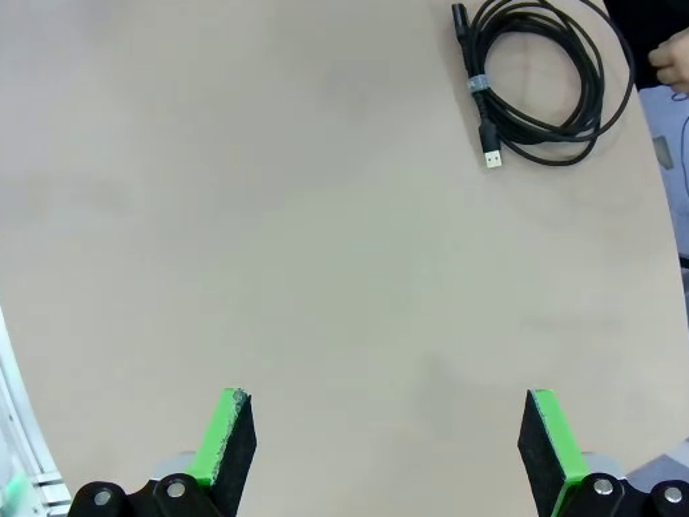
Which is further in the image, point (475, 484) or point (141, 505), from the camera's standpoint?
point (475, 484)

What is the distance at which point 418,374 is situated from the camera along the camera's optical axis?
1.190 ft

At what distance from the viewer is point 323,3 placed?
0.35 metres

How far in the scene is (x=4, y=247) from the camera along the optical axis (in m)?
0.34

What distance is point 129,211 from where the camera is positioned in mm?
347

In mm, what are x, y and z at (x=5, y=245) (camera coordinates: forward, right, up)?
(340, -286, 15)

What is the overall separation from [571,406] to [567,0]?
36.6 centimetres

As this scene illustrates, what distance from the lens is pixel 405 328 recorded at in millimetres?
362

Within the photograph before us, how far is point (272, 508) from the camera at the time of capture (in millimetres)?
356

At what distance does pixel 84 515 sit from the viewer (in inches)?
3.10

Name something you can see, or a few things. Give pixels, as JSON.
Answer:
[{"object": "loose cable", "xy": [538, 76]}]

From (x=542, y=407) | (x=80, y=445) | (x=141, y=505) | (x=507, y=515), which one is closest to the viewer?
(x=141, y=505)

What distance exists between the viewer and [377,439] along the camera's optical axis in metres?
0.36

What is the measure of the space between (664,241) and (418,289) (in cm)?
24.1

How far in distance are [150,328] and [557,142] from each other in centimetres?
35.8

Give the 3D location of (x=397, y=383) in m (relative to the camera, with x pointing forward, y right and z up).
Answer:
(0.362, 0.040, -0.096)

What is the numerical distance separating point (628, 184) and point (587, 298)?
110mm

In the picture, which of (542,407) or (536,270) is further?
(536,270)
